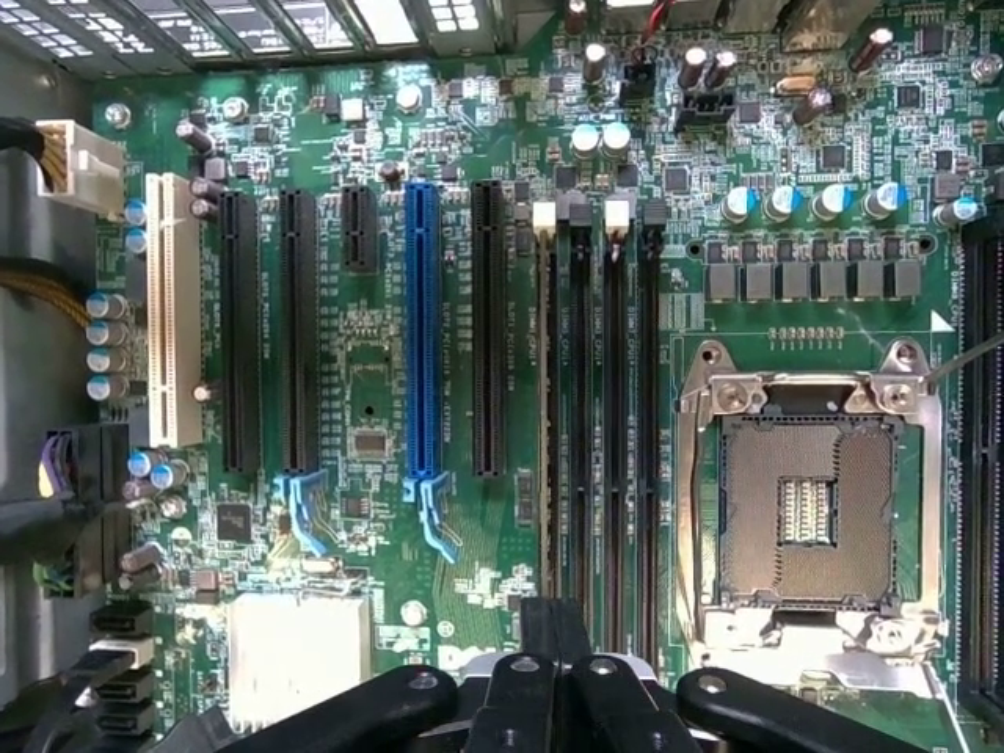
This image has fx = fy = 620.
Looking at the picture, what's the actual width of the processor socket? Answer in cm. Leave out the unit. 7.8
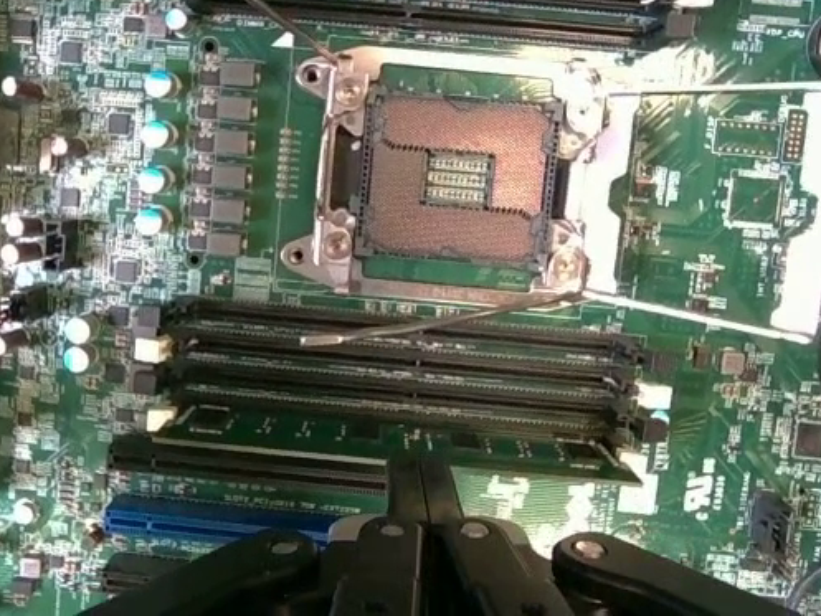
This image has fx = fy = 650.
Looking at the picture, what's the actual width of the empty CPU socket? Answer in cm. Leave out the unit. 5.8
